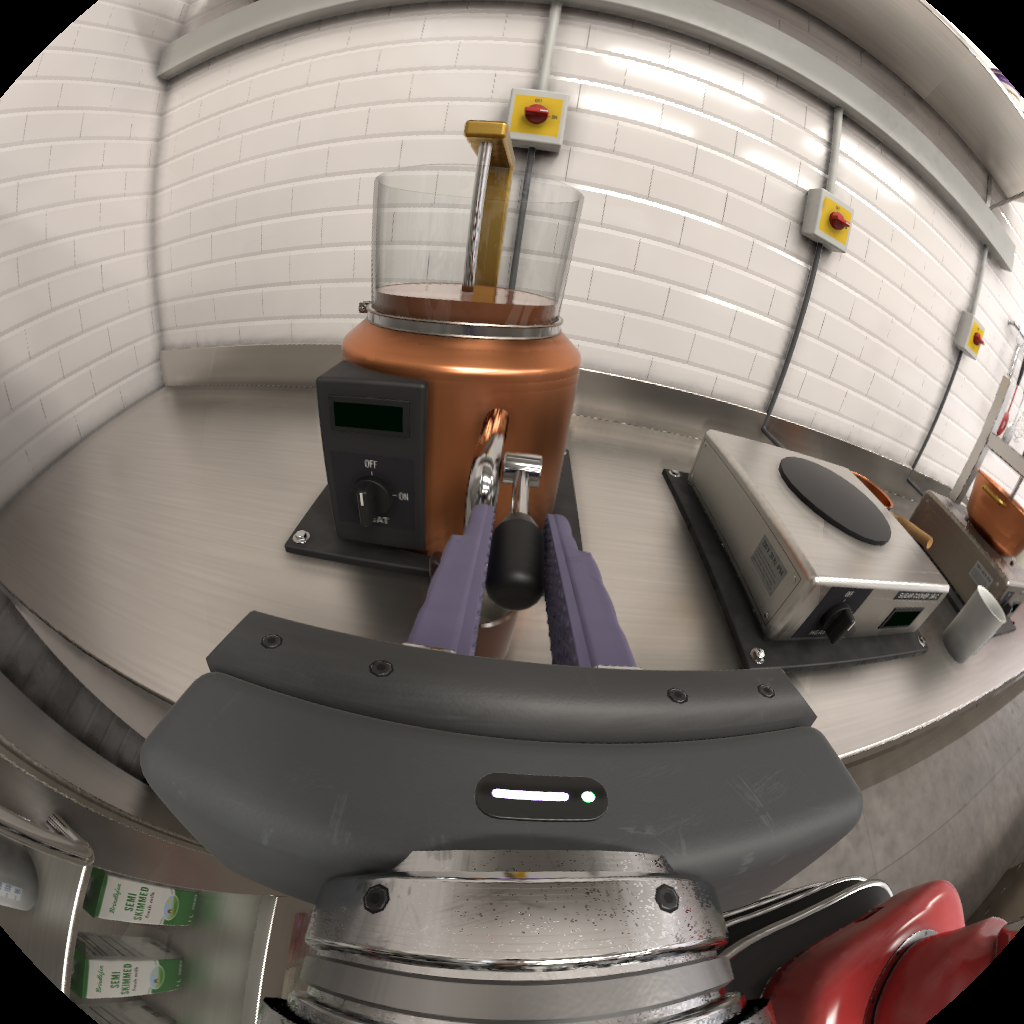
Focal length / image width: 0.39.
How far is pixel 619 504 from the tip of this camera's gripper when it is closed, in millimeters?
357

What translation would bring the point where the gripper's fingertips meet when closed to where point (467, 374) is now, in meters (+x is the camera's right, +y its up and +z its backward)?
(-0.037, 0.114, -0.080)

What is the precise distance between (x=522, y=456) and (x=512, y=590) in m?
0.109

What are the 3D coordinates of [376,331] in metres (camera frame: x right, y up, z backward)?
(-0.118, 0.157, -0.307)

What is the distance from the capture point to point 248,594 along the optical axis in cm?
32.4

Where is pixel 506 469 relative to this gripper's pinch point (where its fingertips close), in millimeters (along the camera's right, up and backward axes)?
(-6, 36, -38)

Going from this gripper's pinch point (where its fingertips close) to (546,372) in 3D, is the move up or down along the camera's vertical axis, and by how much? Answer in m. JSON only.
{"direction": "up", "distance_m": 0.126}

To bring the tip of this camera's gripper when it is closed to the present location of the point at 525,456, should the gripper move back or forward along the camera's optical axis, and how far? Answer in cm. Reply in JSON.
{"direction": "forward", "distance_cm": 4.1}

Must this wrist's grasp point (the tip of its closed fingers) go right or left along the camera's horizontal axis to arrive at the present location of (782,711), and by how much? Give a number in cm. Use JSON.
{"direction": "right", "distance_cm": 5.5}

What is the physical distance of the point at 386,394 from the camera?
286mm

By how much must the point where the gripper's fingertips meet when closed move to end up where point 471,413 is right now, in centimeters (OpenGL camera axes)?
(-3.5, 8.8, -9.9)

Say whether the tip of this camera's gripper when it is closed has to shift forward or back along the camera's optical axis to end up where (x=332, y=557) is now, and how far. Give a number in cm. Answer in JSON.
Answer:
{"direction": "forward", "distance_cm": 16.6}

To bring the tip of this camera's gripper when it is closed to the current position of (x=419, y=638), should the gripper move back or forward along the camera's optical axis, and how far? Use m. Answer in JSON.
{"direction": "back", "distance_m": 0.114}

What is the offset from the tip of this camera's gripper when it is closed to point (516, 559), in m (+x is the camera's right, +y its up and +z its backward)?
(-0.001, -0.010, 0.041)

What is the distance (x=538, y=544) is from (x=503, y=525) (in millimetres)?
19

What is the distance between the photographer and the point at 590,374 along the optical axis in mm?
721

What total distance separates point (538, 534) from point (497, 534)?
1.9cm

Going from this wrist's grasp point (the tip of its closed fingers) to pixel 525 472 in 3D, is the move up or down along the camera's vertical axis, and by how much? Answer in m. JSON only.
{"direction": "up", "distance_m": 0.034}

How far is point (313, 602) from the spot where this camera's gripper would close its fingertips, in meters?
0.240

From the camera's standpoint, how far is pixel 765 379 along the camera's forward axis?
2.303 ft
